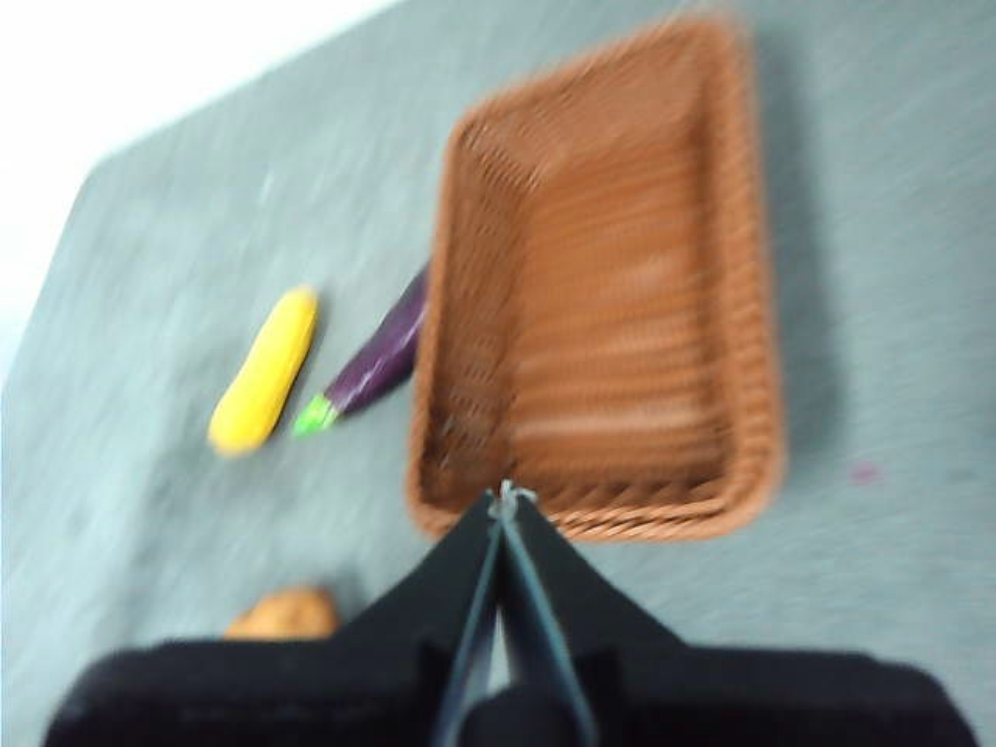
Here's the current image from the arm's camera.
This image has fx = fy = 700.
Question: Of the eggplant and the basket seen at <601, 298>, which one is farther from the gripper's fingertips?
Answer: eggplant

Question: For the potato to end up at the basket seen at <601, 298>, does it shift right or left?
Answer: right

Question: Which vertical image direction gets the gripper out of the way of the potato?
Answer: up

